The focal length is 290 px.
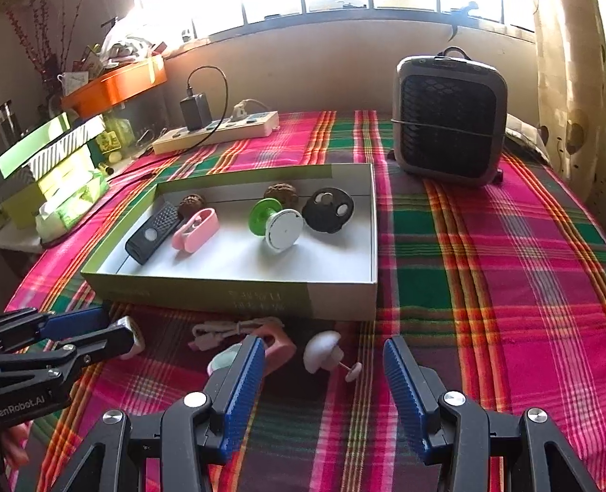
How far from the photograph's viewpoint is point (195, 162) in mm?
430

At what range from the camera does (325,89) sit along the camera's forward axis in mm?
572

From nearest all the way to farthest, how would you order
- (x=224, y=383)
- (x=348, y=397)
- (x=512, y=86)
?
(x=224, y=383) < (x=348, y=397) < (x=512, y=86)

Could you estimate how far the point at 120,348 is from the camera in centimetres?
15.0

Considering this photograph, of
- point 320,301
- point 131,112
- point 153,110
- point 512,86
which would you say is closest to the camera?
point 320,301

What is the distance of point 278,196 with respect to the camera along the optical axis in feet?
0.838

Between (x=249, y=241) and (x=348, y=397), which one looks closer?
(x=348, y=397)

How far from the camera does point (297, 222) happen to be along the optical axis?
0.745ft

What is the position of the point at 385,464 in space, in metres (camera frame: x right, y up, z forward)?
(0.038, -0.103, 0.107)

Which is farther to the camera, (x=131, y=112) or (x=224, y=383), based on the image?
(x=131, y=112)

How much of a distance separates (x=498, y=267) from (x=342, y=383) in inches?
5.77

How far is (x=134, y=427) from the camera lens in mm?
63

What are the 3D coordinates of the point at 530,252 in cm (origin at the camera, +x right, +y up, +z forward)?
(18.8, -0.2, 19.1)

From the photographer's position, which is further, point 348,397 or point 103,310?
point 103,310

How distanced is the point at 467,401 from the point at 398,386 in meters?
0.027

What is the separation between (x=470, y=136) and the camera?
0.231 metres

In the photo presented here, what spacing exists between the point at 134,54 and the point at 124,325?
611 mm

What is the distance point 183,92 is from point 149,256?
57.2 centimetres

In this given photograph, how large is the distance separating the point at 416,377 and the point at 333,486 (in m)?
0.077

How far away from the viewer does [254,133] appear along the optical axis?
0.462 m

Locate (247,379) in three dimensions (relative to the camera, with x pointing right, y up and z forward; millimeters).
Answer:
(-19, -45, 91)

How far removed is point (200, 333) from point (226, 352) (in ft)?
0.127

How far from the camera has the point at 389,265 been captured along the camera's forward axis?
0.205 meters
